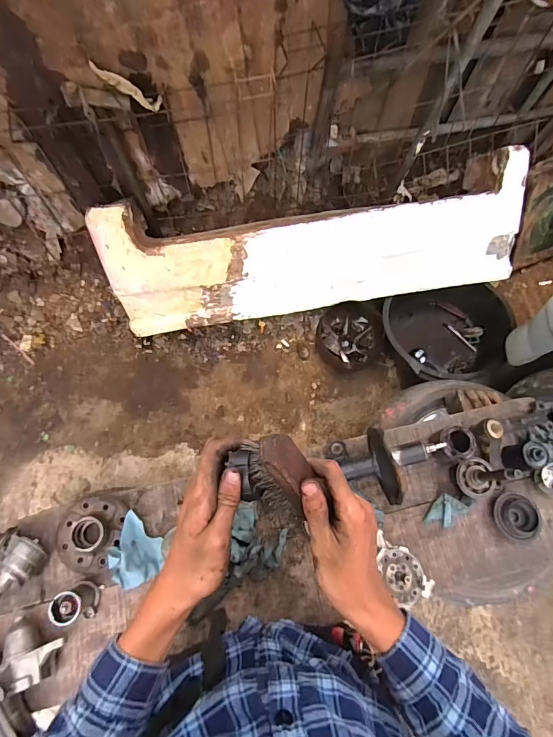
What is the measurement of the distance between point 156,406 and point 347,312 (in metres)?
0.77

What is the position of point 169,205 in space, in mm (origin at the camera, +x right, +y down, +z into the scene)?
(-364, -555, 1365)

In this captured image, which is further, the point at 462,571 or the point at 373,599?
the point at 462,571

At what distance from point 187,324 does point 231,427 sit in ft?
1.26

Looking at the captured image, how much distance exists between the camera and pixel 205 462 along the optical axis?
0.35m

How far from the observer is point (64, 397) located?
138.2 cm

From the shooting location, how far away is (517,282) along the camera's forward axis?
5.314 ft

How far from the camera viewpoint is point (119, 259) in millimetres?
1173

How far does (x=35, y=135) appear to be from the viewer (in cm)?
100.4

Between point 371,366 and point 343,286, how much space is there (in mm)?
315

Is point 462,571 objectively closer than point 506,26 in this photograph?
Yes

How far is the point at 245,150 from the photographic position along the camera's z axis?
48.00 inches

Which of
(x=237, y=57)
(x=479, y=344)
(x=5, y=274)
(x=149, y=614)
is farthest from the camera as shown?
(x=479, y=344)

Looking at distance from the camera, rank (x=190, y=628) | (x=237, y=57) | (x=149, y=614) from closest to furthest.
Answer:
1. (x=149, y=614)
2. (x=190, y=628)
3. (x=237, y=57)

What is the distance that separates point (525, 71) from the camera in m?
1.24

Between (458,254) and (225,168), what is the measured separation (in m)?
0.83

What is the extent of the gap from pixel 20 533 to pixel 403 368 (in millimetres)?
1233

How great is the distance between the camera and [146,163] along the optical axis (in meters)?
1.16

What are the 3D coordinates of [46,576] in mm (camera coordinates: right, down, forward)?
(-443, 402, 775)

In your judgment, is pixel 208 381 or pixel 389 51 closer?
pixel 389 51

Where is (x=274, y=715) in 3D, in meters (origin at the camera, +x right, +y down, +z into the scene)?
(-0.001, 0.264, 0.305)

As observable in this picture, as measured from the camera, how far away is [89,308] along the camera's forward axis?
1.46 meters

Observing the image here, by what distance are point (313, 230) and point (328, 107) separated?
1.144 feet
